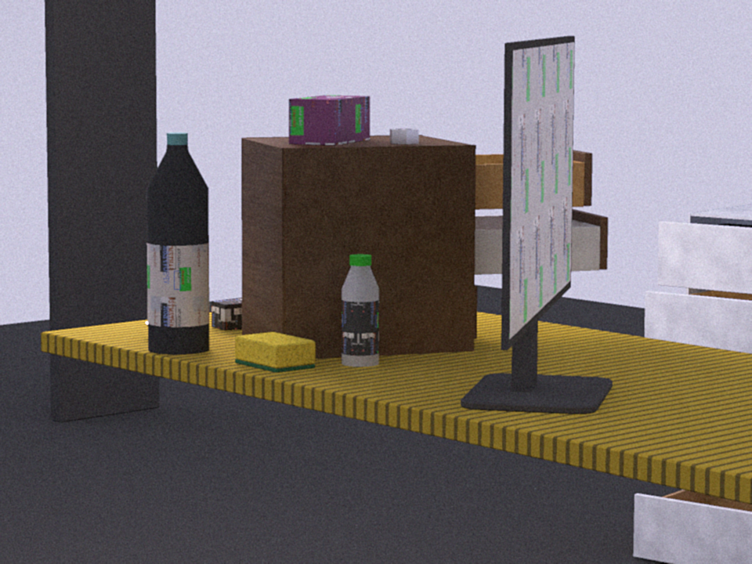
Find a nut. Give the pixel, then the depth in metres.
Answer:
(403, 135), 3.086 metres

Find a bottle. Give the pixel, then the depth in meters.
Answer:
(178, 254), 3.052 meters

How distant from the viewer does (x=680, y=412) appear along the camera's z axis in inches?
104.46

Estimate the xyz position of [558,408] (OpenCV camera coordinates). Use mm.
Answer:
(221, 154, 2639)

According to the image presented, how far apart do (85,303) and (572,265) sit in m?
3.280

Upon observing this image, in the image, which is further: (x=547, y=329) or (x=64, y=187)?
(x=64, y=187)

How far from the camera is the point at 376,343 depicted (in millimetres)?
2986

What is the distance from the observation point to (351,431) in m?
6.126

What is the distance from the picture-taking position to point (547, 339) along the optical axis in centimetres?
322.3

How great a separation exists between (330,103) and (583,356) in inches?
19.87

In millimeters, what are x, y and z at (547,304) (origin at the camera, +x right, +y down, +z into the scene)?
(219, 29, 2779)

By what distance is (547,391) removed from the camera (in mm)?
2738

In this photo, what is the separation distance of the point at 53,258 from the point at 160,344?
3168mm

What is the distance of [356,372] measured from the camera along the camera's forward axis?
2931 mm

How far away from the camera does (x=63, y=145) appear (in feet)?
20.153

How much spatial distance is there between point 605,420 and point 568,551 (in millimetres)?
2240

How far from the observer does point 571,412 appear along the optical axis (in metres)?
2.636

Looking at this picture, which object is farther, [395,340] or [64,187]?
[64,187]

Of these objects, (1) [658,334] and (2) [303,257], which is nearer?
(2) [303,257]
